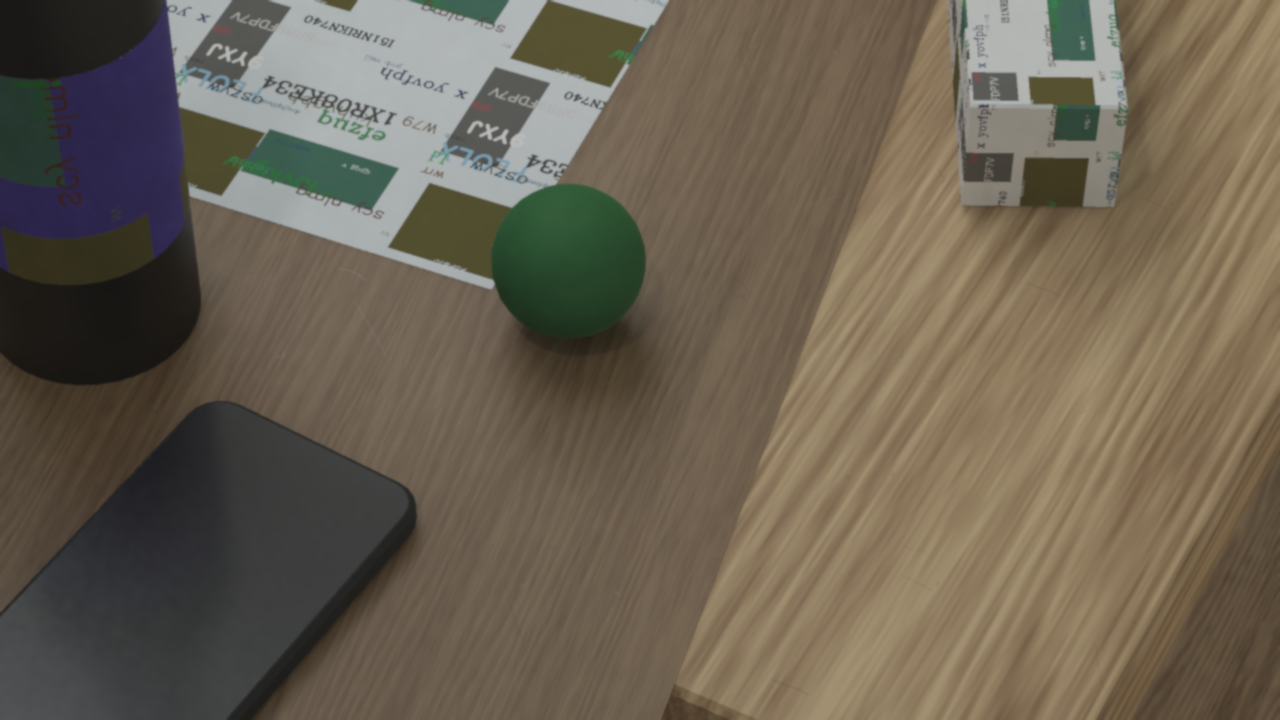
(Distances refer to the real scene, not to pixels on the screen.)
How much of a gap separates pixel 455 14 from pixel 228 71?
7.1cm

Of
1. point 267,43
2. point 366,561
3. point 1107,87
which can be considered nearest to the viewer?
point 366,561

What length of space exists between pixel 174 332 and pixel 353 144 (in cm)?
9.4

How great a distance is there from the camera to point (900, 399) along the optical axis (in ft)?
3.34

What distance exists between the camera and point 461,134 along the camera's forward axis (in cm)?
108.8

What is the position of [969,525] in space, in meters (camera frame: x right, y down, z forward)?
(0.088, 0.044, 0.989)

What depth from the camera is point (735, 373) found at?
1025 millimetres

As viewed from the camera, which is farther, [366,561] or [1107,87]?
[1107,87]

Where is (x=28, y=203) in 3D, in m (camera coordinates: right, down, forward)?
(-0.160, -0.041, 0.969)

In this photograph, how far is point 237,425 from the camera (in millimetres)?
1000

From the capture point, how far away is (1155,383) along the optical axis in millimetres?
1024

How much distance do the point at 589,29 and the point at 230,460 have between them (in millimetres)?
202

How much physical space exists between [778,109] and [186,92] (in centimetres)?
17.5

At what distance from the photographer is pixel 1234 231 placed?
1.06m

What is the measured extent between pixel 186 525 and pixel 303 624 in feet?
0.15

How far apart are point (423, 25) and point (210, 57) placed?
0.07 meters

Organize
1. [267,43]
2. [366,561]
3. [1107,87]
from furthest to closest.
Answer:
[267,43] > [1107,87] > [366,561]

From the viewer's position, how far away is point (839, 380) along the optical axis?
102.4cm

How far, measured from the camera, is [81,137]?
952 mm

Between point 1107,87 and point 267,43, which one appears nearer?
point 1107,87

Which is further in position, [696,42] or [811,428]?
[696,42]

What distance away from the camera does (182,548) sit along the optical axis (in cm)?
97.1

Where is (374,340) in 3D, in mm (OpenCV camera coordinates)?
(-74, -5, 1032)
